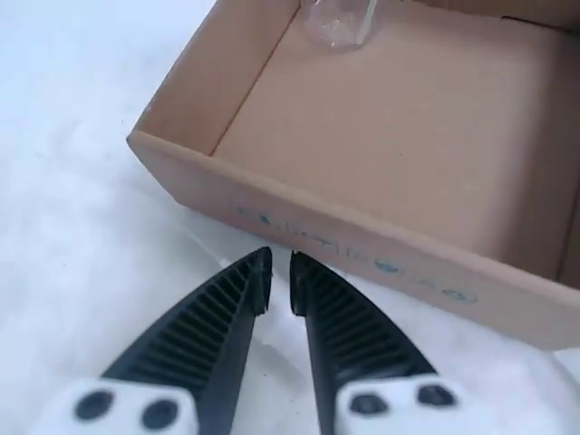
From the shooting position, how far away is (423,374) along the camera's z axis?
8.4cm

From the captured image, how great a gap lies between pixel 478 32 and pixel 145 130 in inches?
6.68

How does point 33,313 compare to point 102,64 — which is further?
point 102,64

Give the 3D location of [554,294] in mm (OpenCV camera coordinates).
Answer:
(64, 19, 103)

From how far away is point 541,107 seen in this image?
0.609 ft

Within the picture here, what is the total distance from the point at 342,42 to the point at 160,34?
106mm

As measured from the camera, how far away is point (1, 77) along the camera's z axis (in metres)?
0.240

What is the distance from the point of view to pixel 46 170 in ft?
0.673

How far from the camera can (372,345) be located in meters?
0.095

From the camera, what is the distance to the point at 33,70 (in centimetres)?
23.9

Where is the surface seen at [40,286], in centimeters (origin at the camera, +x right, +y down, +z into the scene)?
(-11.2, 3.0, 17.7)

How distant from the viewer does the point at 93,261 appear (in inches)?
7.06

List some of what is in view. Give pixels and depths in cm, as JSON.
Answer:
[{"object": "cardboard box", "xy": [362, 242], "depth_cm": 12.9}]

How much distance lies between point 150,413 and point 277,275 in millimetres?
97

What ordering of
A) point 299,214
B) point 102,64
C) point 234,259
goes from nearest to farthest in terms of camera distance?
point 299,214
point 234,259
point 102,64

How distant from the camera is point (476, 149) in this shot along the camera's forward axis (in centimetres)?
18.2

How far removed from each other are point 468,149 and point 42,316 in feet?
0.645
